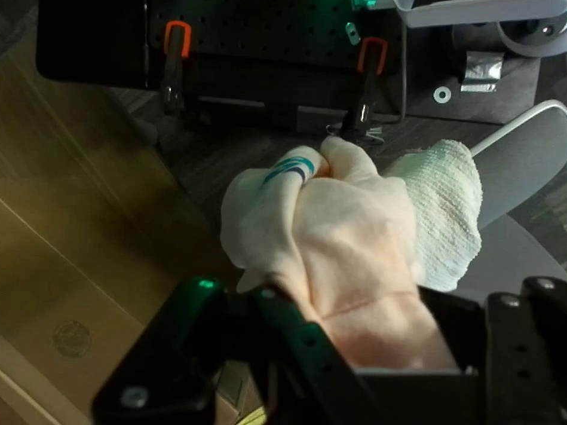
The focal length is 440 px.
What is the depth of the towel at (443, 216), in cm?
45.7
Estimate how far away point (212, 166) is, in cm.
153.7
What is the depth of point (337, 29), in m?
0.505
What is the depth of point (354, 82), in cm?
51.8
